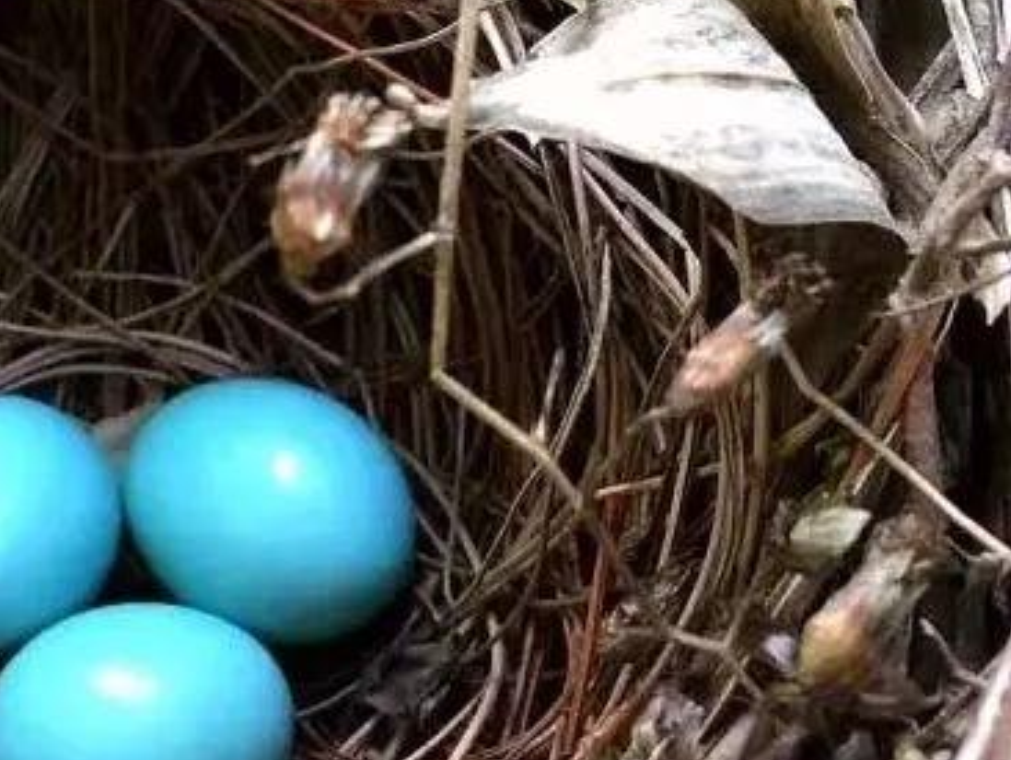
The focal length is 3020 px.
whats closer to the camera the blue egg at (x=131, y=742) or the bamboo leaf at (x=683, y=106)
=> The bamboo leaf is the nearer one.
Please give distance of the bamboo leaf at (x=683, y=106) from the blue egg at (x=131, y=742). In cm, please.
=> Estimated: 7.7 centimeters.
